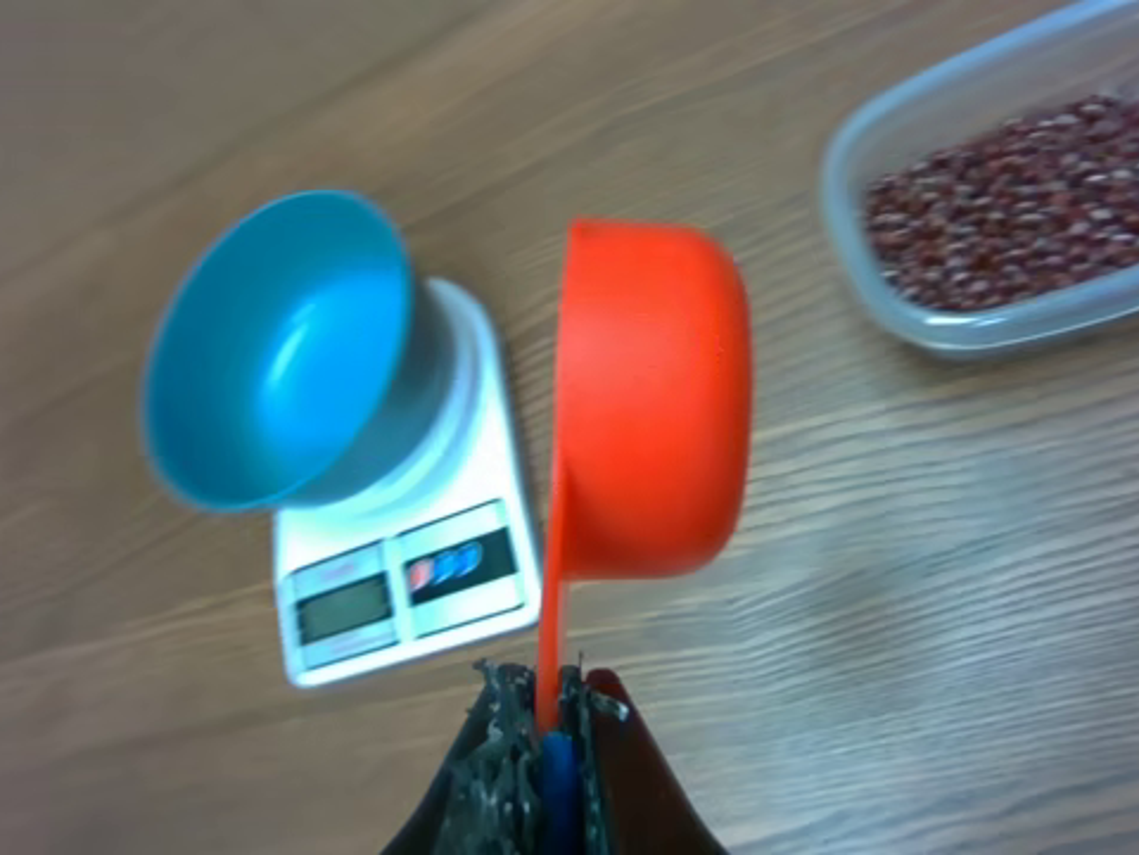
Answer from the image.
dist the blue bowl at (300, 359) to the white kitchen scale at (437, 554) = 5.8 inches.
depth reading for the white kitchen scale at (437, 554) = 15.5 inches.
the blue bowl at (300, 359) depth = 17.6 inches.
